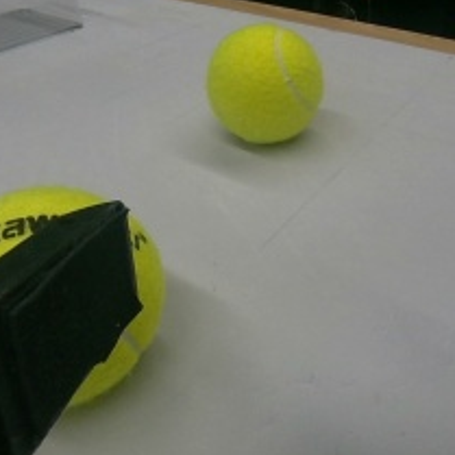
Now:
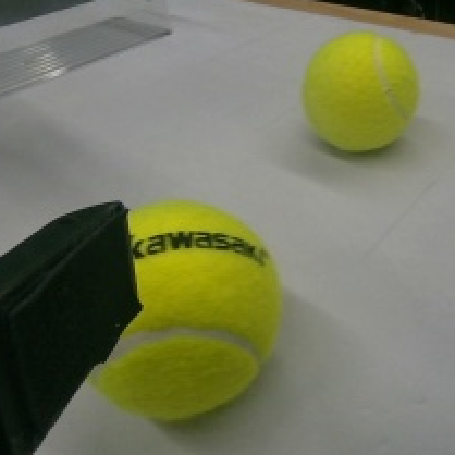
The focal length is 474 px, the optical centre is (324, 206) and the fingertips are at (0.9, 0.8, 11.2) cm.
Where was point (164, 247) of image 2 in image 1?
[22, 231]
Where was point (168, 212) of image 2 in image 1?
[32, 195]
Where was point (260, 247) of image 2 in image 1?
[136, 231]
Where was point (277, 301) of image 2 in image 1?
[156, 287]
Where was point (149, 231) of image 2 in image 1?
[7, 215]
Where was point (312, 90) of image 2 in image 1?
[214, 81]
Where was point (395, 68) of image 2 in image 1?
[296, 59]
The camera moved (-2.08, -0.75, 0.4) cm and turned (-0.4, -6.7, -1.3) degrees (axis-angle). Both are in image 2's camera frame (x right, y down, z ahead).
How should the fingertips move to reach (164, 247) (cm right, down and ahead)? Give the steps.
Same point in image 1: (22, 231)
Lens distortion: small
Corrected for the turn = (22, 231) rotated by (0.4, 6.7, 1.3) degrees = (94, 220)
Parallax in x = 94 − 164 = -70 px
Pixels from centre = 94 − 324 = -230 px
Depth = (focal length × move right − pixels from centre × move ahead) ÷ parallax = (474 × (-2.08) − (-230) × 0.4) ÷ (-70) = (-985.92 − (-92)) ÷ (-70) = -893.92 ÷ (-70) = 12.8 cm
Right of the camera = (x − centre x) × depth ÷ focal length = (164 − 324) × 12.8 ÷ 474 = -4.3 cm
Down from the camera = (y − centre y) × depth ÷ focal length = (247 − 206) × 12.8 ÷ 474 = 1.1 cm
Offset = (right, down, depth) − fingertips = (-4.3, 1.1, 12.8) − (0.9, 0.8, 11.2) = (-5.2, 0.3, 1.6) cm
Is that point where the fingertips would close? no
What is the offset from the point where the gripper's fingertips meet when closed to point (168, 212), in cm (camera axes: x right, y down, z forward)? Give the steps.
Same point in image 1: (32, 195)
Lens distortion: small
Corrected for the turn = (32, 195) rotated by (0.4, 6.7, 1.3) degrees = (104, 187)
Parallax in x = 104 − 168 = -64 px
Pixels from centre = 104 − 324 = -220 px
Depth = (focal length × move right − pixels from centre × move ahead) ÷ parallax = (474 × (-2.08) − (-220) × 0.4) ÷ (-64) = (-985.92 − (-88)) ÷ (-64) = -897.92 ÷ (-64) = 14.0 cm
Right of the camera = (x − centre x) × depth ÷ focal length = (168 − 324) × 14.0 ÷ 474 = -4.6 cm
Down from the camera = (y − centre y) × depth ÷ focal length = (212 − 206) × 14.0 ÷ 474 = 0.2 cm
Offset = (right, down, depth) − fingertips = (-4.6, 0.2, 14.0) − (0.9, 0.8, 11.2) = (-5.5, -0.6, 2.8) cm
Is that point where the fingertips would close? no
